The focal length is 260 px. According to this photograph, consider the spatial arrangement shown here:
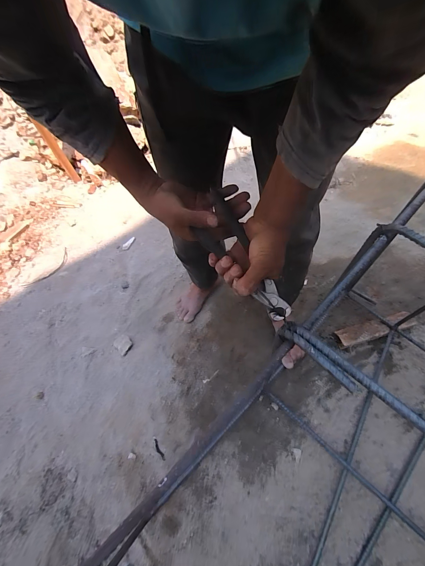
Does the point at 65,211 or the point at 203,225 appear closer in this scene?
the point at 203,225

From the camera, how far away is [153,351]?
2.677ft

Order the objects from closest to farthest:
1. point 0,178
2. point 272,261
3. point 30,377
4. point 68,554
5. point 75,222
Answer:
point 272,261
point 68,554
point 30,377
point 75,222
point 0,178

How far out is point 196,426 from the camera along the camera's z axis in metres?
0.707

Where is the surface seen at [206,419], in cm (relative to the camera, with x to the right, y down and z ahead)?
(-1.4, 37.8, 71.5)

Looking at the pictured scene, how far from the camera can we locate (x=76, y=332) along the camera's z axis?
0.888 meters

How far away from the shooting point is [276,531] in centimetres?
58.2

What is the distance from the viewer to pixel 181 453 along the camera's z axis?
2.206ft

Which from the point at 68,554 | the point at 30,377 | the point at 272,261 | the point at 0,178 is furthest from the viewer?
the point at 0,178

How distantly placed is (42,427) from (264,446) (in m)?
0.596

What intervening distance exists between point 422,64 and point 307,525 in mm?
843

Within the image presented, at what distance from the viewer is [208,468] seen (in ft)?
2.140

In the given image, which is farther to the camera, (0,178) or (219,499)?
(0,178)

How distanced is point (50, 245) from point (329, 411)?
1161 mm

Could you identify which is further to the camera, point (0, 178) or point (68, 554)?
point (0, 178)

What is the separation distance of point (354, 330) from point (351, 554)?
0.546 meters

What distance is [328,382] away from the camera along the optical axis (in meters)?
0.750

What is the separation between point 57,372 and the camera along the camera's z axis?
815 mm

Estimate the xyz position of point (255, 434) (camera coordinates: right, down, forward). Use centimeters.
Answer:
(11.6, 41.1, 69.2)

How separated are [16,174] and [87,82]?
51.85 inches

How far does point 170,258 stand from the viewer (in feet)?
3.400

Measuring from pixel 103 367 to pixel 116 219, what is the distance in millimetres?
646

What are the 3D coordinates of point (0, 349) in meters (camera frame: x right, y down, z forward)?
(-0.660, 0.212, 0.857)
